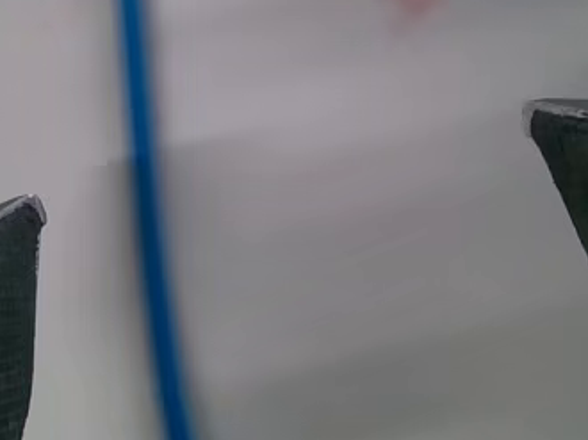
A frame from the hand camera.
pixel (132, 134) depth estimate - 13 centimetres
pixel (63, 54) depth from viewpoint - 13 centimetres
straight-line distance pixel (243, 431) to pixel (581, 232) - 6 centimetres
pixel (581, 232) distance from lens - 10 centimetres
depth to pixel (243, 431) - 12 centimetres
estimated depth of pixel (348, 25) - 14 centimetres
